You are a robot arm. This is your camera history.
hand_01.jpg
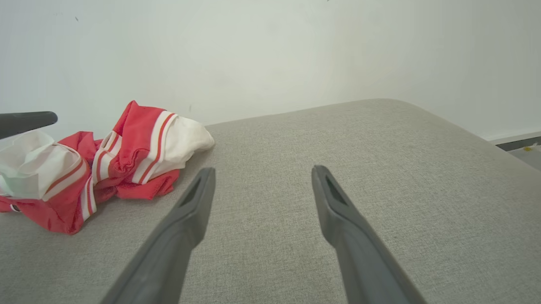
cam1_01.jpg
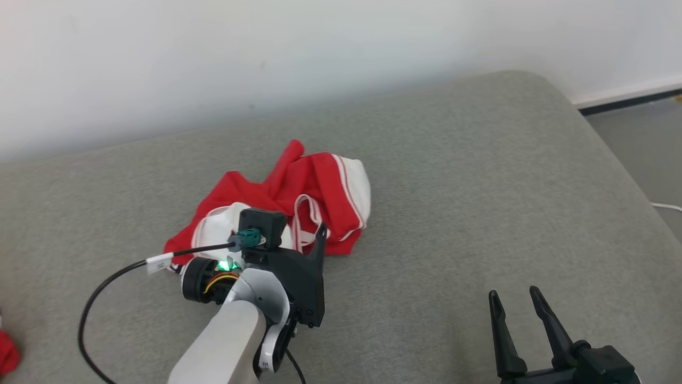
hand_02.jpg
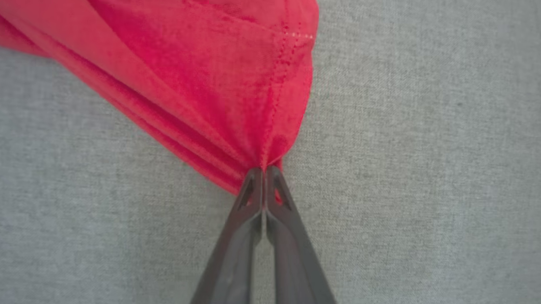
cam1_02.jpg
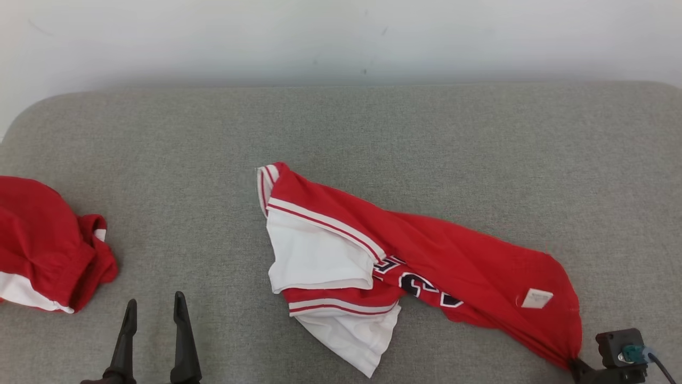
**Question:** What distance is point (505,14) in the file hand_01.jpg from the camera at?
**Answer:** Roughly 61.6 centimetres.

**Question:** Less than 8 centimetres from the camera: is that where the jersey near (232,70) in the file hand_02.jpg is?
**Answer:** No.

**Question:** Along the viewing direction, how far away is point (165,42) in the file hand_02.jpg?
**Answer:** Roughly 10.7 centimetres.

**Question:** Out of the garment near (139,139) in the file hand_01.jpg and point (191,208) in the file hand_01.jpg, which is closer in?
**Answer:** Point (191,208) in the file hand_01.jpg.

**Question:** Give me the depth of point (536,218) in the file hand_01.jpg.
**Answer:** Roughly 20.8 centimetres.

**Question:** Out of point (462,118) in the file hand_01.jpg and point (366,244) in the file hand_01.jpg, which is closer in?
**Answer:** Point (366,244) in the file hand_01.jpg.

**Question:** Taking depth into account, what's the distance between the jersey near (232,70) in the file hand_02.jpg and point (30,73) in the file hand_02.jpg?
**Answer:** Roughly 8.6 centimetres.

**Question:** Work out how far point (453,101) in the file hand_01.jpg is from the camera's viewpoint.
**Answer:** Roughly 70.9 centimetres.

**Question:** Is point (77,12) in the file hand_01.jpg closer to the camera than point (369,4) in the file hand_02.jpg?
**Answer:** No.

